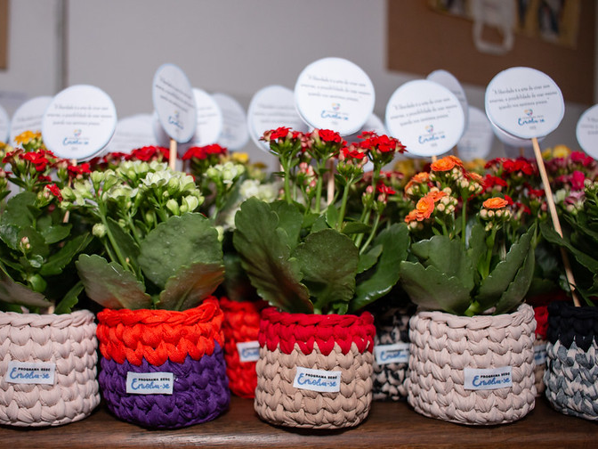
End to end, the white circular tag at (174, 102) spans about 3.0 in.
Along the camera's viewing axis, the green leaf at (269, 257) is 22.7 in out.
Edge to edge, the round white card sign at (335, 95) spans 3.1 in.
